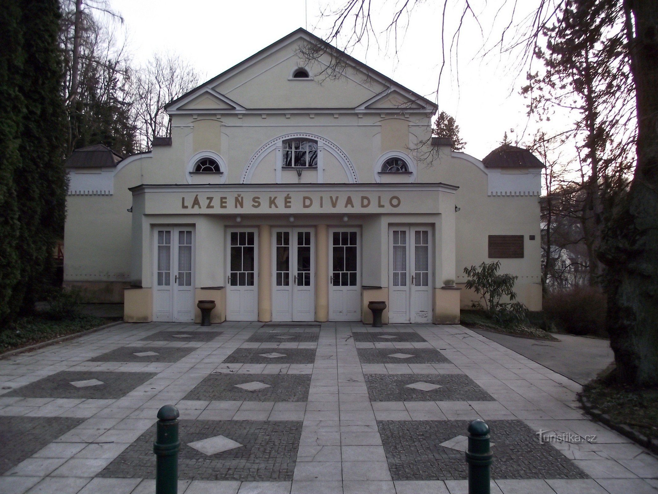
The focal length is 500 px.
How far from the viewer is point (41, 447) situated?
505 centimetres

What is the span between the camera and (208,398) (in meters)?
6.79

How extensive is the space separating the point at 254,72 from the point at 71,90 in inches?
452

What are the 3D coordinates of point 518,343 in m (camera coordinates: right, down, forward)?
(4.35, 2.22, 11.46)

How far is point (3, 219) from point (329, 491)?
9.57 metres

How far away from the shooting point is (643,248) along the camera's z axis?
6395 millimetres

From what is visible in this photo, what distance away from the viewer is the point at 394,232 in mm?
14211

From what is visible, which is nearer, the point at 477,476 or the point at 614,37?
the point at 477,476

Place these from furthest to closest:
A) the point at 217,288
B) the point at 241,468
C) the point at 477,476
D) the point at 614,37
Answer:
the point at 217,288 > the point at 614,37 > the point at 241,468 > the point at 477,476

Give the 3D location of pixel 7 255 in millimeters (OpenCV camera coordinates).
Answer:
(-6709, 171, 10398)

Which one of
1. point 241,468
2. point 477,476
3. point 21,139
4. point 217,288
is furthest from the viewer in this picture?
point 217,288

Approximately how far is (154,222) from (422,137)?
8706 millimetres

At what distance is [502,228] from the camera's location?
16.3 metres

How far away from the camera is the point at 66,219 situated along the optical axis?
1700 centimetres

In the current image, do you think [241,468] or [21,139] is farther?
[21,139]

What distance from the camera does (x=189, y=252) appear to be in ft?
47.4

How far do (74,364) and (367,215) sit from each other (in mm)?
8322

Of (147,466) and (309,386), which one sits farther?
(309,386)

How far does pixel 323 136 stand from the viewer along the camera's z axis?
16062mm

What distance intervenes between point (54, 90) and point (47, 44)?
1.06 m

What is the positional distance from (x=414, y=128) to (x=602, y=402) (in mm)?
11540

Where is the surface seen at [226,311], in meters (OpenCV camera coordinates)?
(-3.03, 1.91, 14.76)

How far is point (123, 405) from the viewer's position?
6441mm
